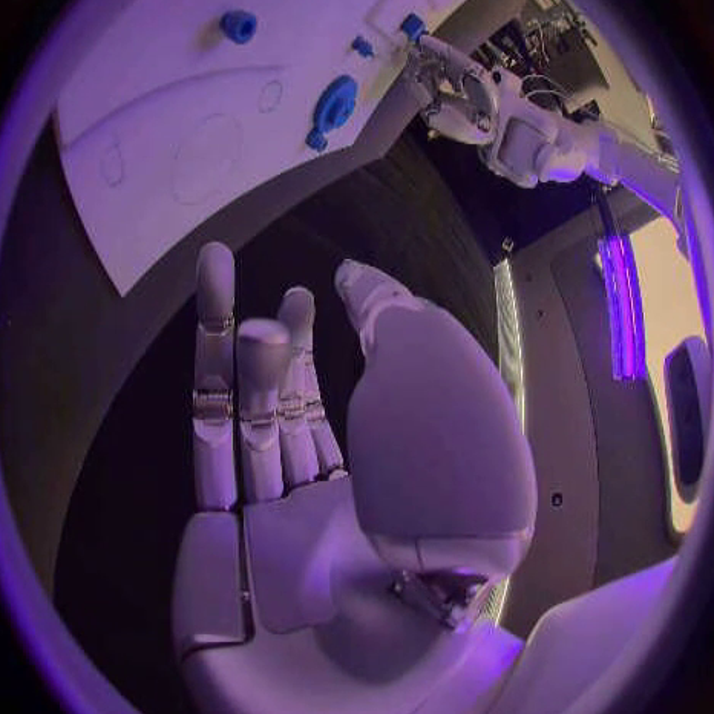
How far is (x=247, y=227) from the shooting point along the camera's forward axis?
24.7 cm

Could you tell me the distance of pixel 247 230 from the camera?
253 mm

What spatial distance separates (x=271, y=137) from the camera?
0.467 feet

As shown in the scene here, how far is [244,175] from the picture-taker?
0.498 ft

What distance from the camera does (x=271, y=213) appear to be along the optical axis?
0.286 metres

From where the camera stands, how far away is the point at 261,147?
0.142 meters

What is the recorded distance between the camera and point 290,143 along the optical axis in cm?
17.3

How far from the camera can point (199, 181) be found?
0.108 meters

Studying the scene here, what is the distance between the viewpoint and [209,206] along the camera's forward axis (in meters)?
0.138

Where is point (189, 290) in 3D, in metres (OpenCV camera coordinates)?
(-0.213, -0.069, 0.205)
